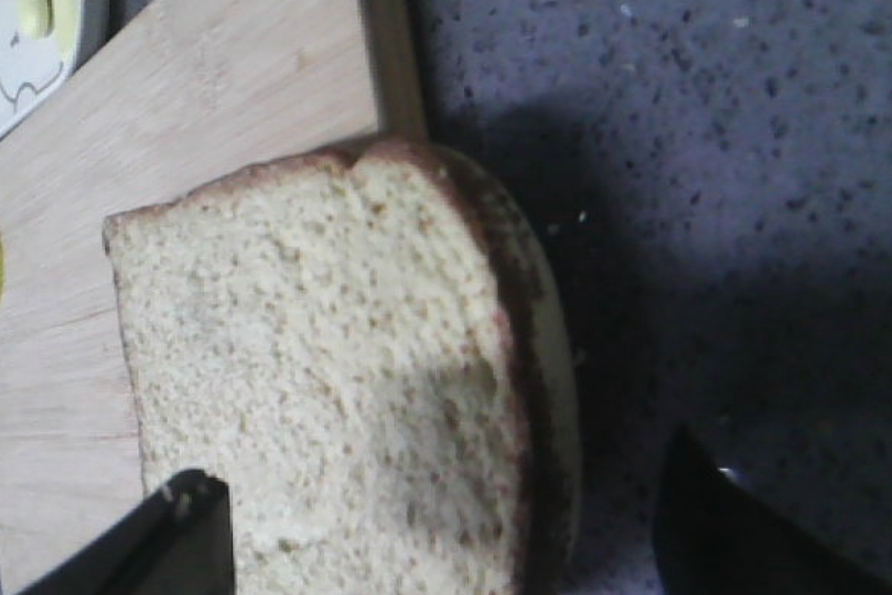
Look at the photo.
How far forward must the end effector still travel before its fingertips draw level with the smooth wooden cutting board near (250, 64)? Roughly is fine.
Roughly 11 cm.
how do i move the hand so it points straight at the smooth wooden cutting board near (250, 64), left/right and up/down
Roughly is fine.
About 5 cm left and 6 cm up.
